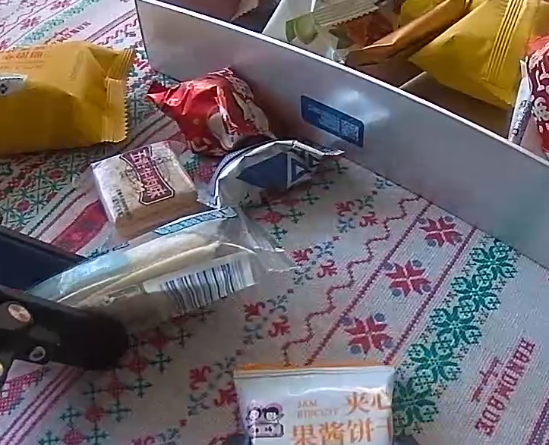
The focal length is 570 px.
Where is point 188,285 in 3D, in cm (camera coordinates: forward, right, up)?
(17.0, -2.6, -1.9)

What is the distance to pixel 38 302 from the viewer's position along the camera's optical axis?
0.467 ft

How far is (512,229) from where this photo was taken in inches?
7.97

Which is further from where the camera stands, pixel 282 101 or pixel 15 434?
pixel 282 101

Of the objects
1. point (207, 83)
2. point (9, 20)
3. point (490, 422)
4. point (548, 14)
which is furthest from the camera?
point (9, 20)

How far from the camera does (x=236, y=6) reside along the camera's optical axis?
32.5 centimetres

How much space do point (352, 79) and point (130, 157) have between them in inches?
3.67

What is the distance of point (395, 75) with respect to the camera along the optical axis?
259 mm

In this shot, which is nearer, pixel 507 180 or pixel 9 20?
pixel 507 180

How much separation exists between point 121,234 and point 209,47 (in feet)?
0.338

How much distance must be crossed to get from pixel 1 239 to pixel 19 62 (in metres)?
0.125

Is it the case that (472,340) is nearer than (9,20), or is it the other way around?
(472,340)

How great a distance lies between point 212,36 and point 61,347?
158 mm

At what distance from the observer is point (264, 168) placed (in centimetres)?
21.7

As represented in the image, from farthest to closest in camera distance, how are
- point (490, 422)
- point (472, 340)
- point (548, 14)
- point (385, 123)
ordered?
point (548, 14)
point (385, 123)
point (472, 340)
point (490, 422)

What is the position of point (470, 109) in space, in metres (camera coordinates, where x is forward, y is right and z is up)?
(0.267, 0.096, 0.059)

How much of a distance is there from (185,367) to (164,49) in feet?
0.567

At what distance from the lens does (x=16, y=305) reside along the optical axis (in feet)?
0.444

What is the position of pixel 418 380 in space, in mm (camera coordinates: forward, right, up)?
(172, 46, -50)

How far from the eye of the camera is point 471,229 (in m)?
0.215

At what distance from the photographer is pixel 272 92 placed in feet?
0.802

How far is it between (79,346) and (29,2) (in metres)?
0.327

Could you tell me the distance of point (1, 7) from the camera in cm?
37.4
